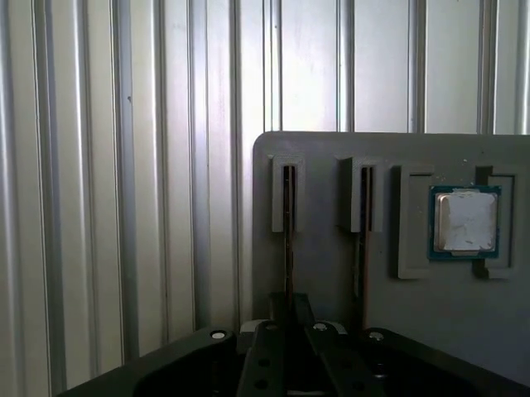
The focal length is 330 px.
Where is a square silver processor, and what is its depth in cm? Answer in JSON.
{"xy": [466, 212], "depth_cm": 16.0}
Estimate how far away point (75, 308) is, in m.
0.18
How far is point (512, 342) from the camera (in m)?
0.18
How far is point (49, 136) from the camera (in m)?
0.17
